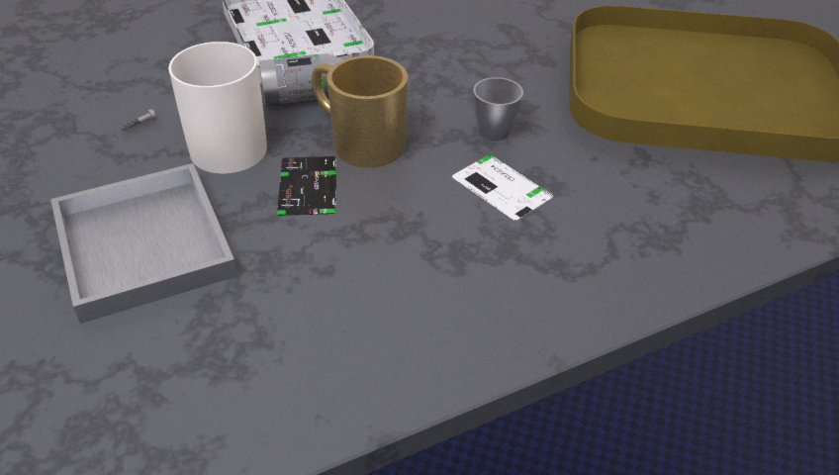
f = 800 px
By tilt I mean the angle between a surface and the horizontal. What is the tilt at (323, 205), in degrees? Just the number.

0

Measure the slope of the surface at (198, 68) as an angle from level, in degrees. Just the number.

90

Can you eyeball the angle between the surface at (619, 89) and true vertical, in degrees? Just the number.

90

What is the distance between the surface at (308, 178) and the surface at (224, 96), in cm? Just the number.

11.2

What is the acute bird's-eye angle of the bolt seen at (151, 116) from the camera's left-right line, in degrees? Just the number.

45

